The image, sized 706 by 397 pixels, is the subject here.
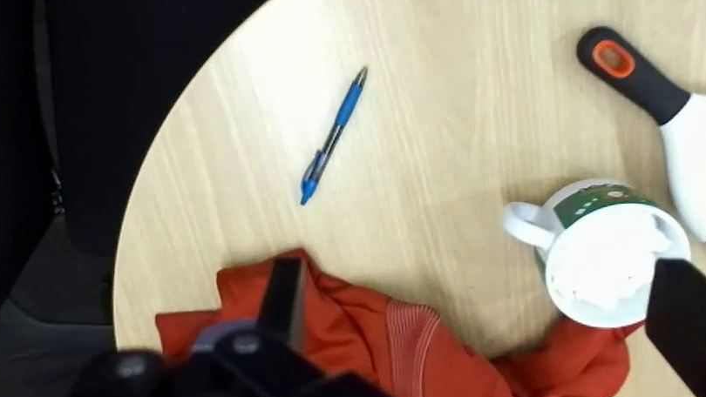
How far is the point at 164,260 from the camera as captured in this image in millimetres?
614

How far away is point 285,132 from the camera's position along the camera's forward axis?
577 millimetres

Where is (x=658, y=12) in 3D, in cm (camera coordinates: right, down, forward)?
(25.9, -15.8, 54.5)

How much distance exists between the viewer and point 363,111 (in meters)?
0.572

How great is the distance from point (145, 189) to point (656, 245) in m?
0.455

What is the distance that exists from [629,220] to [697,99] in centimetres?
12.4

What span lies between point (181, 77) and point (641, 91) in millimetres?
517

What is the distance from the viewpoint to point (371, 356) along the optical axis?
60.9 cm

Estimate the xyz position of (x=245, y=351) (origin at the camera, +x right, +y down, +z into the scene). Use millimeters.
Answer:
(-19, 27, 113)

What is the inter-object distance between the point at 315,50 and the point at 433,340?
10.95 inches

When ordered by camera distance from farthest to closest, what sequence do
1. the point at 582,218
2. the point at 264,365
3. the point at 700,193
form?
the point at 700,193
the point at 582,218
the point at 264,365

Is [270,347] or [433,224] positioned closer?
[270,347]

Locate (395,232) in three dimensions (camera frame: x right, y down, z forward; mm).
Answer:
(41, 34, 621)

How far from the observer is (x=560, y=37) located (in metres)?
0.552

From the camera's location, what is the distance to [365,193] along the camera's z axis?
23.76 inches

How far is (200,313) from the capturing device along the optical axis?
2.071 ft

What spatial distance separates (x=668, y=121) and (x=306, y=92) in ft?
1.042

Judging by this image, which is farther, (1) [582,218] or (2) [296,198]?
(2) [296,198]

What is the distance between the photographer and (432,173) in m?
0.598

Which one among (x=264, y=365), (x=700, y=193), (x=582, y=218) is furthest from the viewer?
(x=700, y=193)

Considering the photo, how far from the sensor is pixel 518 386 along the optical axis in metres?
0.652

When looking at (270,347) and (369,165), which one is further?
(369,165)

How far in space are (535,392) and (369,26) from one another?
39.4 cm
